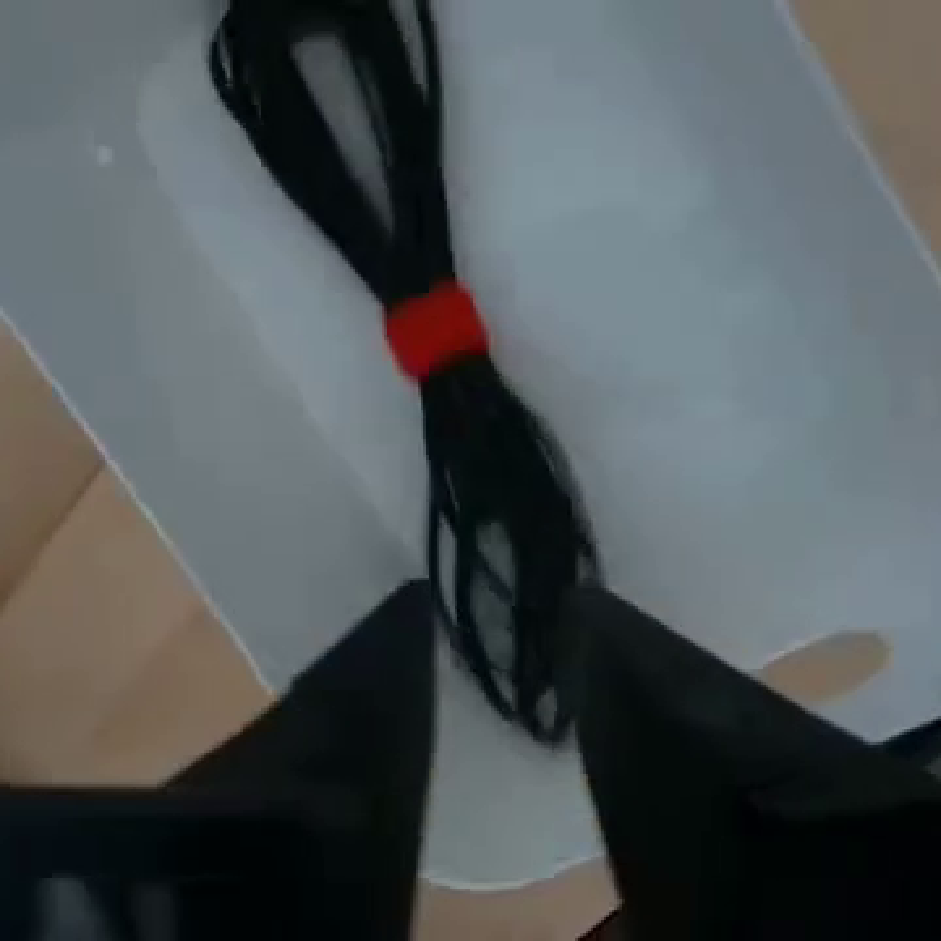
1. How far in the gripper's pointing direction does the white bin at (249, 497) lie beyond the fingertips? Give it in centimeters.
9 centimeters.
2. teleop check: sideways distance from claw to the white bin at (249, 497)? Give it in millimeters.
54 millimeters to the left.
